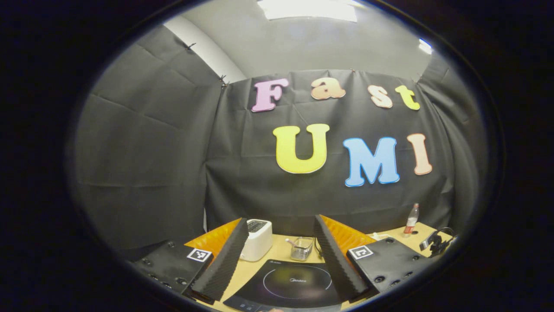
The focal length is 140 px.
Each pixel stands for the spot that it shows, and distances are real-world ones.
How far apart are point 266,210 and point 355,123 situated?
0.849 metres

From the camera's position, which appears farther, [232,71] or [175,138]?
[232,71]

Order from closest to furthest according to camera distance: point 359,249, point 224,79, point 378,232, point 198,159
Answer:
point 359,249, point 378,232, point 198,159, point 224,79

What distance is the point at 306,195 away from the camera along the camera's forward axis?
2.483 feet

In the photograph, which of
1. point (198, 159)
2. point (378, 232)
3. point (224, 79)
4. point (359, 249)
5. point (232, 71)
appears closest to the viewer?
point (359, 249)

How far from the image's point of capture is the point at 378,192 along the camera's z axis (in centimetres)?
63.5

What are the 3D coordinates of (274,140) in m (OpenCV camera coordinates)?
(-0.019, -0.127, 0.885)

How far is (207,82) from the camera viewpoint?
3.106 feet

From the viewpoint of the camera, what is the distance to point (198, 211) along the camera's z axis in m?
0.756

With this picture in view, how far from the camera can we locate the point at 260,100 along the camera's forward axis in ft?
3.289

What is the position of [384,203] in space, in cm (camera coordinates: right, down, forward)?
(64.5, 30.5, 60.1)

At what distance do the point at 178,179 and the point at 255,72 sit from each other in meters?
2.720

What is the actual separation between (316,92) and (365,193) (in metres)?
0.850

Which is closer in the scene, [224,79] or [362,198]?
[362,198]

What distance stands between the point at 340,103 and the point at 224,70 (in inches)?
78.81

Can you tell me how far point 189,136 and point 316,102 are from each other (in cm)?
91.0

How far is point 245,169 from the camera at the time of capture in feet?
2.878

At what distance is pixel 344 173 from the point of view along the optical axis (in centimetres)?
72.6

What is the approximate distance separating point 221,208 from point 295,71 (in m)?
1.386

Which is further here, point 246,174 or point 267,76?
point 267,76

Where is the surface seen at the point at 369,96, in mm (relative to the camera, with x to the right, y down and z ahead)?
(691, -523, 770)

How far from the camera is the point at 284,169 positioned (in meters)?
0.819

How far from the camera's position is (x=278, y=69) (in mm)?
2207
